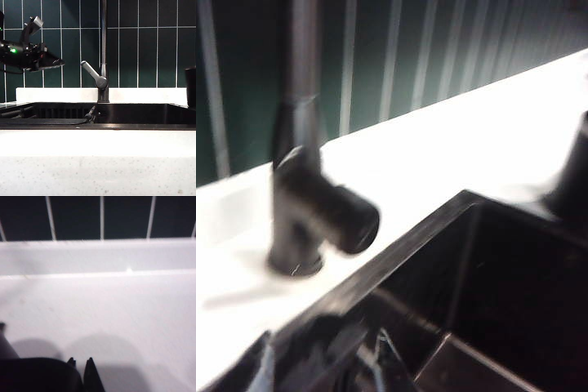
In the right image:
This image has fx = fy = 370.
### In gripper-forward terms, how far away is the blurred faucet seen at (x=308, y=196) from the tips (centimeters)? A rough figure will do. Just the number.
16

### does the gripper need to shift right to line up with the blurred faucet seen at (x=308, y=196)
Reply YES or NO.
NO

